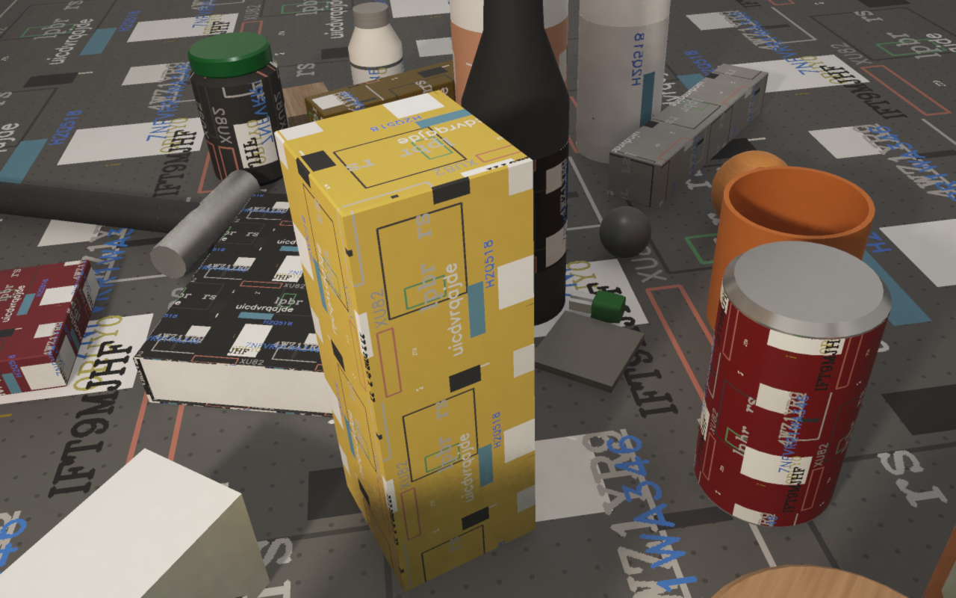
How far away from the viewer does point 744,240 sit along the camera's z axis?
1.507 feet

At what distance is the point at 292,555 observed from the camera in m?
0.394

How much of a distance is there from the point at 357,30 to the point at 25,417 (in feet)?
1.338

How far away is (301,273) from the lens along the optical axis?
521 millimetres

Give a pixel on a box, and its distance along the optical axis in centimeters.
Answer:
[686, 135], 64.1 centimeters

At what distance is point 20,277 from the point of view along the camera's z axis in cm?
54.7

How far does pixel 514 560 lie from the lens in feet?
1.268

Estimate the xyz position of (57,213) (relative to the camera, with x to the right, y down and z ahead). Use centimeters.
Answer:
(-32.0, -6.5, 63.8)

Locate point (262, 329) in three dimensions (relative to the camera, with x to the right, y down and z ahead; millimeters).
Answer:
(-123, 17, 478)

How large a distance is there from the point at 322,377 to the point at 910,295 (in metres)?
0.369

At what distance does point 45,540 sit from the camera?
0.332 meters

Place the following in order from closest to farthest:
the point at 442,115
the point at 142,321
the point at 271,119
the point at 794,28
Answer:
1. the point at 442,115
2. the point at 142,321
3. the point at 271,119
4. the point at 794,28

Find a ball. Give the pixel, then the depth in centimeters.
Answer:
(625,232), 55.5 centimeters

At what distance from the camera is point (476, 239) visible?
0.947ft

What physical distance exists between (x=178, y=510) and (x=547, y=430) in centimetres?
19.4

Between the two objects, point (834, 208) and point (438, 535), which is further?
point (834, 208)

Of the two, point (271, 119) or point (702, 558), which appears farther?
point (271, 119)

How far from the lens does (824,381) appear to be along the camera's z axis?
0.334 m

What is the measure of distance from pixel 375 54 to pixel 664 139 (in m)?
0.255
